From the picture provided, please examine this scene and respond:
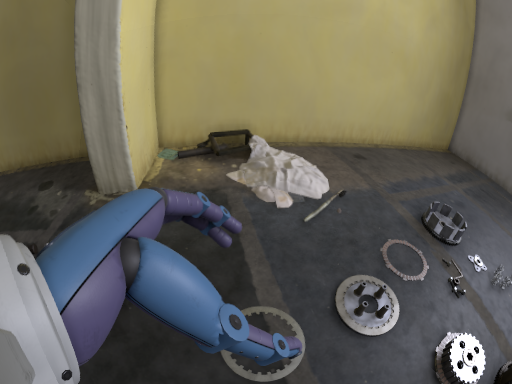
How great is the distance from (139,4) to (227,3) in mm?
288

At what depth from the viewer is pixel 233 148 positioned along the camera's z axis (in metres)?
0.662

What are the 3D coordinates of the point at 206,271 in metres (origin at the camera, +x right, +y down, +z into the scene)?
(-0.078, 0.125, 0.337)

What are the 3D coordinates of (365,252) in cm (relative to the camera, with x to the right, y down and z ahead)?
(21.1, 11.6, 39.2)

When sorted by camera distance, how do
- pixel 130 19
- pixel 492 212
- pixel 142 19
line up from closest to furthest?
1. pixel 130 19
2. pixel 142 19
3. pixel 492 212

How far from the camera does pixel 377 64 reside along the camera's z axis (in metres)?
0.758

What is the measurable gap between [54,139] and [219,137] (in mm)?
625

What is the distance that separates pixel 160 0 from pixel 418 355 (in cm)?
99.2

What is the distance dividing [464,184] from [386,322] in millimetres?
930

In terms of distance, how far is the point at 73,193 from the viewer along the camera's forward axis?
46.4 centimetres

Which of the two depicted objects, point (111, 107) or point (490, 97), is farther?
point (490, 97)

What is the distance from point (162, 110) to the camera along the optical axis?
0.661 m

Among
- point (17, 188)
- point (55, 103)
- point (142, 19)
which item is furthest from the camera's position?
point (55, 103)

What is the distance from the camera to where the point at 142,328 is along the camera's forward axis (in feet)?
0.782

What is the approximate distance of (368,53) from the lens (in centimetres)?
72.2

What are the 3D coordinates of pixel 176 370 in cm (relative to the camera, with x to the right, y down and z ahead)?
(-9.4, 21.2, 20.0)

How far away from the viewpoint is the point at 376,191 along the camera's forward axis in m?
0.594

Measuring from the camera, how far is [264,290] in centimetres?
31.7

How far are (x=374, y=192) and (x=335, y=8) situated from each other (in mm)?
665

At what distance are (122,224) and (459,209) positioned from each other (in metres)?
0.881

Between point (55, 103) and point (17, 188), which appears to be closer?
point (17, 188)

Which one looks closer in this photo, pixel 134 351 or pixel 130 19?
pixel 134 351

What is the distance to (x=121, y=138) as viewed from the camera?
0.429 metres
